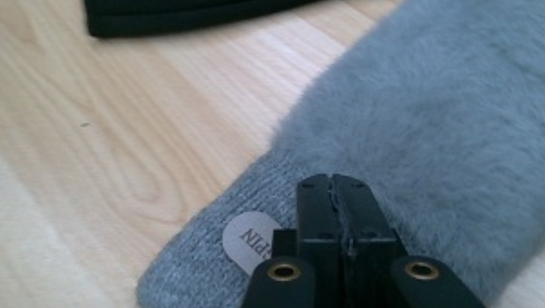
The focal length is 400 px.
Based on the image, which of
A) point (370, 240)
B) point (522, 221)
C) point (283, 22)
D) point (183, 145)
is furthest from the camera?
point (283, 22)

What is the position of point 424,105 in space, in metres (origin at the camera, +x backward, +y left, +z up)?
(-0.144, -0.056, 0.018)

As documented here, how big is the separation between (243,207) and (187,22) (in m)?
0.098

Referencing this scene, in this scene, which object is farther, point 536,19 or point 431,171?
point 536,19

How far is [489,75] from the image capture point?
0.145m

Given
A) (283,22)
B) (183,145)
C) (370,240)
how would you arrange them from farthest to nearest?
(283,22) → (183,145) → (370,240)

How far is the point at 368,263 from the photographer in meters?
0.074

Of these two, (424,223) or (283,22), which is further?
(283,22)

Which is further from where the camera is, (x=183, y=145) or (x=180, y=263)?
(x=183, y=145)

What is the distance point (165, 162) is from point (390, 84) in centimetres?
9.3

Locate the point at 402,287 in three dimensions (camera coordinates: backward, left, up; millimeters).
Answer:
(-63, -22, -22)

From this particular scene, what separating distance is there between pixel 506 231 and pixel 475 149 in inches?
1.36

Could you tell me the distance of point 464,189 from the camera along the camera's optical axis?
0.386 feet

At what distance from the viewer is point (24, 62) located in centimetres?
18.7

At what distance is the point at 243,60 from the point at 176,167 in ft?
0.181

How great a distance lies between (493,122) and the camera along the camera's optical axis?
134 mm

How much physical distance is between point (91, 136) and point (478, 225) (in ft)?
0.481

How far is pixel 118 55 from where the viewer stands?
0.183 m

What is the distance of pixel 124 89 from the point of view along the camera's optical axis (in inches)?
6.83

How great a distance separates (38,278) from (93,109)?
0.070m

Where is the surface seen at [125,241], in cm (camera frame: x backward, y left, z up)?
(-14.2, 5.2, -3.2)

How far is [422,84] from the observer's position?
15.1 cm

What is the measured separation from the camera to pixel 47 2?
203 mm
